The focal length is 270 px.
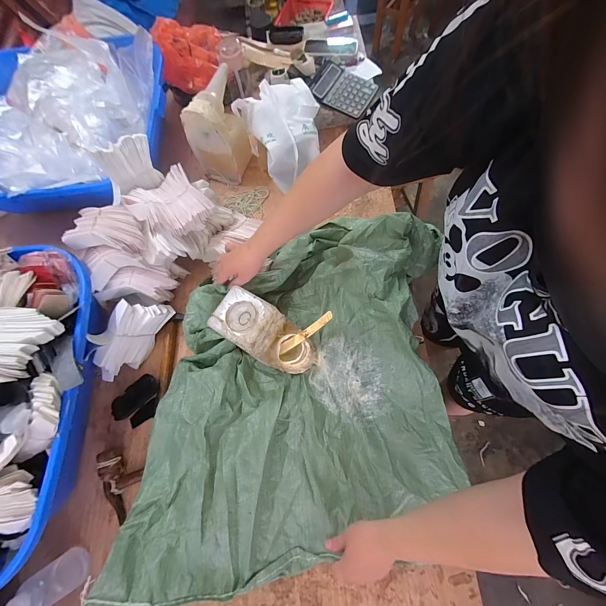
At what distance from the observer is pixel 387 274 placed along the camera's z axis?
0.519 m

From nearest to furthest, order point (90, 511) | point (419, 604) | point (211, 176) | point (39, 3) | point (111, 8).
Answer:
point (419, 604) → point (90, 511) → point (211, 176) → point (39, 3) → point (111, 8)

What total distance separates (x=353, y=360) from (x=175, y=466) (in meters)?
0.382

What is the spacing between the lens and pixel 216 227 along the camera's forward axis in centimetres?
67.0

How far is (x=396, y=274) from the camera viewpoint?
0.534 metres

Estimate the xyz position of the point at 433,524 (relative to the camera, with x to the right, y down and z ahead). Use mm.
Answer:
(181, 305, 373)

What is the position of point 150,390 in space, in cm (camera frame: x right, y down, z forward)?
(-34.3, 19.6, 60.6)

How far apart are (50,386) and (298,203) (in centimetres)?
51.0

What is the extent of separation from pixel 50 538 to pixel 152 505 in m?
0.281

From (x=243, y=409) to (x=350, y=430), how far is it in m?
0.226

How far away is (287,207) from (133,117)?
0.525m

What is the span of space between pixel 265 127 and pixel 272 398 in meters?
0.662

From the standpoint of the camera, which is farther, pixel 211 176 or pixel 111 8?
pixel 111 8

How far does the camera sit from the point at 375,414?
553mm

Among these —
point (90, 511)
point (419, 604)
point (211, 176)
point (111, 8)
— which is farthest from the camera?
point (111, 8)

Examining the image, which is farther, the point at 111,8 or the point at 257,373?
the point at 111,8

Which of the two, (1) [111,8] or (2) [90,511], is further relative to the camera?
(1) [111,8]

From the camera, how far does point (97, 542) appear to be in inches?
20.89

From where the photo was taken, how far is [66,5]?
1.393 meters

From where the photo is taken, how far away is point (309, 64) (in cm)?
75.8

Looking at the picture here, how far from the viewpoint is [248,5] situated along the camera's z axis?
1.159m

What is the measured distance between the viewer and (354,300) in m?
0.549

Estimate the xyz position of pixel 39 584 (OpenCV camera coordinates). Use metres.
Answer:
(-0.439, 0.469, 0.450)
